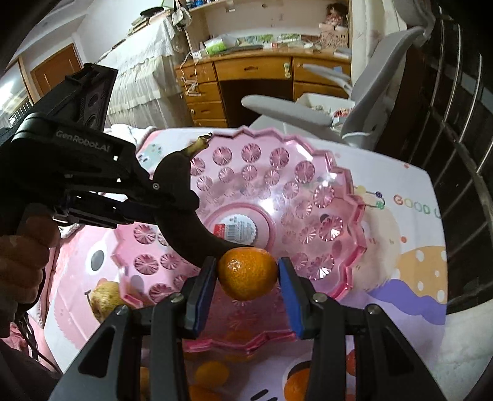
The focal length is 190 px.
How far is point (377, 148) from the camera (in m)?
0.66
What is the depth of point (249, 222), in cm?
24.5
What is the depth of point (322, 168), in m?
0.21
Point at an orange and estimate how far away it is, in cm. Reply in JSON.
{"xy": [248, 274], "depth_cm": 10.9}
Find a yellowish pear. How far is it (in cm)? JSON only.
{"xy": [103, 297], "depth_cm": 15.1}
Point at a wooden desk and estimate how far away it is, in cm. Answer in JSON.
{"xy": [246, 77], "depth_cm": 93.2}
